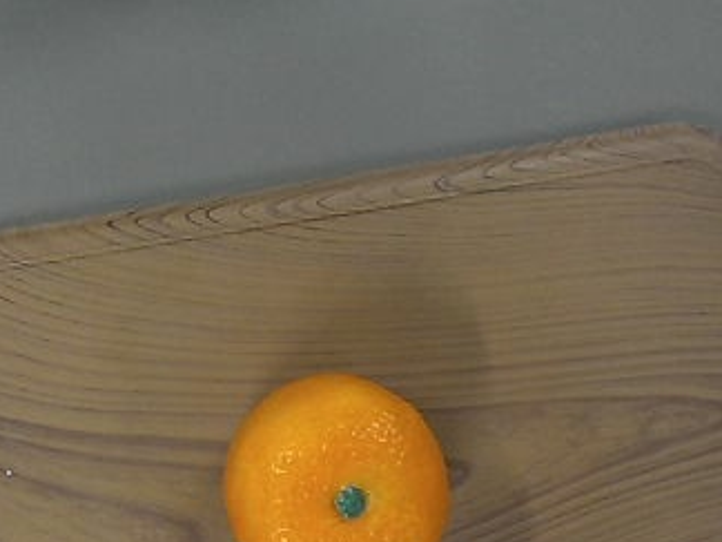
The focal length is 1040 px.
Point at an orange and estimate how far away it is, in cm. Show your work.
Pixel: (333, 480)
Opposite edges: (230, 524), (442, 453)
Apparent size = sqrt((442 - 230)^2 + (524 - 453)^2) = 224 px
Physical size ≈ 6.7 cm
Distance from the camera = focal length * physical size / apparent size = 1040 * 6.7 / 224 = 31.1 cm
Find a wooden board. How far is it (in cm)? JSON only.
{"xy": [571, 302], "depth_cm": 36.0}
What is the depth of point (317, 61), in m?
0.37
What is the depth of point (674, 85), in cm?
37.7
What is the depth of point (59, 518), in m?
0.35
